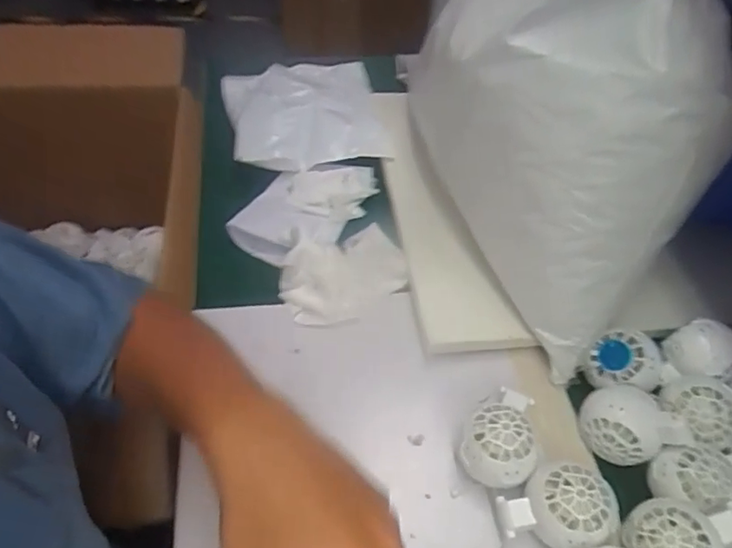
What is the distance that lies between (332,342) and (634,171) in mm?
296

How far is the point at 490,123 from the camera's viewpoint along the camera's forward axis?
464 millimetres

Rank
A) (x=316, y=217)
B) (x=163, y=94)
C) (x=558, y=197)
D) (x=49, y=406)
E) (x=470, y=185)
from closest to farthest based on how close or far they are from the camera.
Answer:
(x=49, y=406) → (x=558, y=197) → (x=470, y=185) → (x=316, y=217) → (x=163, y=94)

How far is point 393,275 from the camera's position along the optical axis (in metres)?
0.579

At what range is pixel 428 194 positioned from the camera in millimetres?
616

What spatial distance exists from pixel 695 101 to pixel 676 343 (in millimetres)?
222

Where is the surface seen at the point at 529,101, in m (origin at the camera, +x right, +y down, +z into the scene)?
(0.124, -0.132, 0.427)

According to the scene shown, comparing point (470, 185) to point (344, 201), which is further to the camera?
point (344, 201)

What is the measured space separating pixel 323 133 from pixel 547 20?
0.310 meters

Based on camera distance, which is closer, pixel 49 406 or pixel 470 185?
pixel 49 406

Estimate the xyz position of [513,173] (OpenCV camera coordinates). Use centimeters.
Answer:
(12.1, -8.3, 46.3)

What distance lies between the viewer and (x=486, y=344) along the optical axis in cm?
51.9

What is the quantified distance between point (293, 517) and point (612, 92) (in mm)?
349

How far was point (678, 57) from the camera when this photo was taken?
15.29 inches

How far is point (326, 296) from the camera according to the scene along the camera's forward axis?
1.802 ft

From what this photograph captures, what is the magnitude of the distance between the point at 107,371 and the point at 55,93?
1.889 feet

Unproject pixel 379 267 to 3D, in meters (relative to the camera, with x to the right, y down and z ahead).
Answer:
(0.014, -0.007, 0.581)

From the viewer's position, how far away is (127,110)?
2.577 ft

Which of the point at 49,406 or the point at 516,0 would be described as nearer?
the point at 49,406

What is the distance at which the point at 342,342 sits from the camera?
53.3 cm

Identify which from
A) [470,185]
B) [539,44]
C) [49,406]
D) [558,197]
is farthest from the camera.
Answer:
[470,185]

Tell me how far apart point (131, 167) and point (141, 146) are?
0.126ft

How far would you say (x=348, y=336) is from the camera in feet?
1.762
